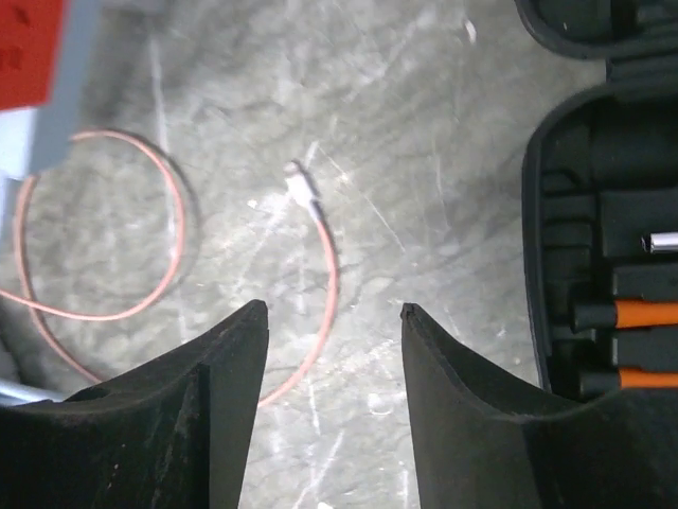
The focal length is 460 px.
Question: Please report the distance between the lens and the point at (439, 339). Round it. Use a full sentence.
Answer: The z-distance from the camera to the point at (439, 339) is 11cm.

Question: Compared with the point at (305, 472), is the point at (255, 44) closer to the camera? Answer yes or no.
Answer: yes

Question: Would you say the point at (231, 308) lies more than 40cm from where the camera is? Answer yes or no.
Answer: no

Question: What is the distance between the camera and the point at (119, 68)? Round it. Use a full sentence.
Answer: The depth of the point at (119, 68) is 24cm.

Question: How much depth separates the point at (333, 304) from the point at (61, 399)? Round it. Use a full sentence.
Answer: The difference in camera distance, the point at (61, 399) minus the point at (333, 304), is 5cm.

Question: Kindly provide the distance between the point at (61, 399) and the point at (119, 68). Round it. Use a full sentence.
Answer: The estimated distance from the point at (119, 68) to the point at (61, 399) is 20cm.

